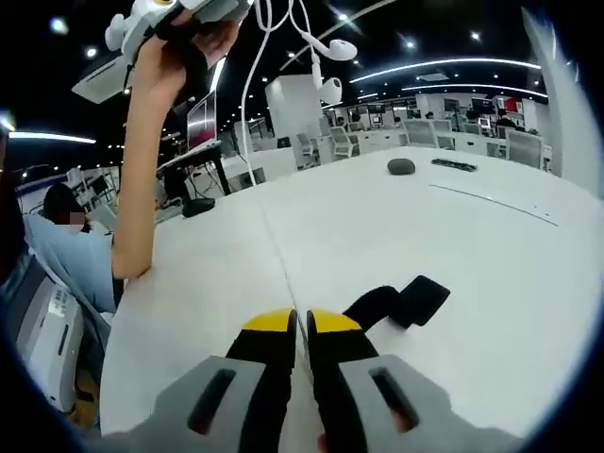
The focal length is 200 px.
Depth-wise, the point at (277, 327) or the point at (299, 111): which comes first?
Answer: point at (277, 327)
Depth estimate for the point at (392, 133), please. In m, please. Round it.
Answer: 2.3
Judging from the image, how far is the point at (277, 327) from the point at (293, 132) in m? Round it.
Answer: 4.6
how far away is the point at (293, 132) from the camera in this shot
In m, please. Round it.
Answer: 4.2
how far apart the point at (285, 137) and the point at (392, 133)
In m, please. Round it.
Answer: 2.8
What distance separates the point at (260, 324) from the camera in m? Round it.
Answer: 0.1
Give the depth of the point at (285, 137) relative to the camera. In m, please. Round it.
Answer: 4.4
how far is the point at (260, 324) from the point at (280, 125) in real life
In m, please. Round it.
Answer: 5.0
